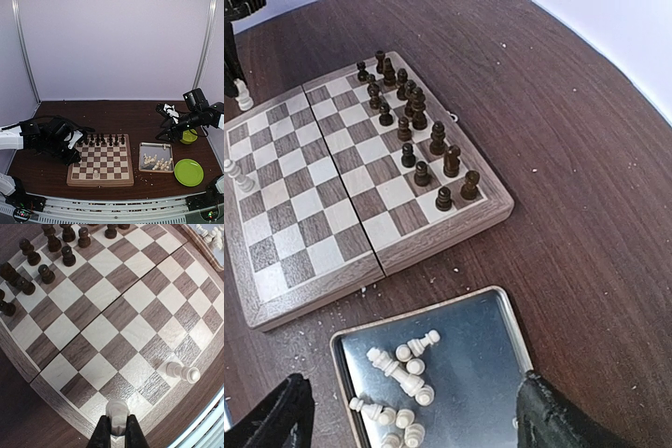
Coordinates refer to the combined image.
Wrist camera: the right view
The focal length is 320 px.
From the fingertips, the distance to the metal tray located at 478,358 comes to 196 millimeters.
